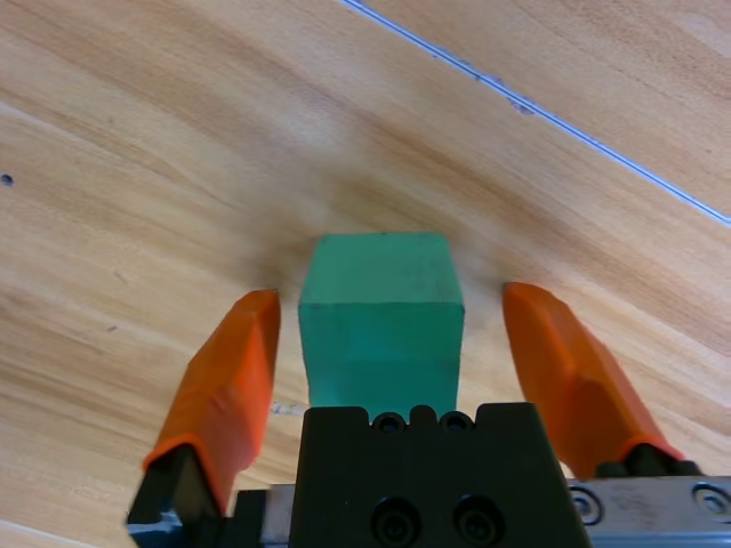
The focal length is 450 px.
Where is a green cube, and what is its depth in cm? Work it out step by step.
Location: (382, 311)
Edges: (301, 328), (463, 325)
Apparent size = √((463 - 301)² + (328 - 325)²) = 162 px
True size ≈ 3.9 cm
Depth = focal length × true size / apparent size = 450 × 3.9 / 162 = 10.8 cm
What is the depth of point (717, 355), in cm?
15.9
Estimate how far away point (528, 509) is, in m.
0.061
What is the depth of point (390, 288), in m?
0.112
